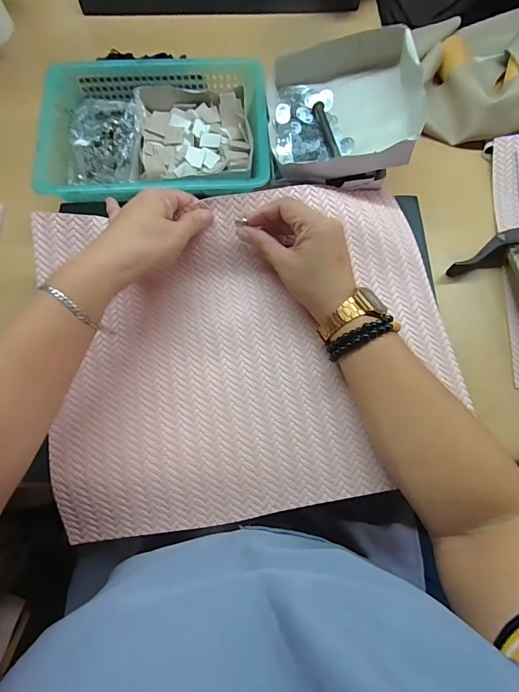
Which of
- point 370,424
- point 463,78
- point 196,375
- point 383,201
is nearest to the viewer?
point 370,424

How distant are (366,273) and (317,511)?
0.879 feet

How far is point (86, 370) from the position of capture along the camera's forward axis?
36.1cm

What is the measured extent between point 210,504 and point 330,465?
0.374 ft

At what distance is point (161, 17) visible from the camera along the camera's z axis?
521 millimetres

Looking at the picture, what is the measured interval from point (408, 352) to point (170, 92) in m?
0.404

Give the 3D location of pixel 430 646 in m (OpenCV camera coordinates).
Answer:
(0.080, 0.140, 0.174)

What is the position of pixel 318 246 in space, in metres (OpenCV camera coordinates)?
(0.051, -0.086, 0.323)

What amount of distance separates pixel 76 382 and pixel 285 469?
8.43 inches

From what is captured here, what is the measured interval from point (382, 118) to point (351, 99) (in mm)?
43

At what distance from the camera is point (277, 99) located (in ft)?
1.406

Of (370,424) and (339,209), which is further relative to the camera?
(339,209)

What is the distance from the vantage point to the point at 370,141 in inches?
16.02

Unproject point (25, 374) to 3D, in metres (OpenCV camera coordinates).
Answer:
(-0.156, 0.019, 0.248)

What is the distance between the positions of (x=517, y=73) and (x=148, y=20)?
19.11 inches

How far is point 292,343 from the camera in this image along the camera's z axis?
1.218ft

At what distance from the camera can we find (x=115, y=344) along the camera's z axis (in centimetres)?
37.1

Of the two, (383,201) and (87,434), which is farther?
(383,201)

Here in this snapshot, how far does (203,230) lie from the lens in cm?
36.5

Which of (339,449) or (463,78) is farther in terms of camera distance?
(463,78)

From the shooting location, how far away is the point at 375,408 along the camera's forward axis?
31.1 cm

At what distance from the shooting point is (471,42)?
521 mm

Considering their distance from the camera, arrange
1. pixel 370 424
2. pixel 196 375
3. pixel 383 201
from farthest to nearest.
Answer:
1. pixel 383 201
2. pixel 196 375
3. pixel 370 424
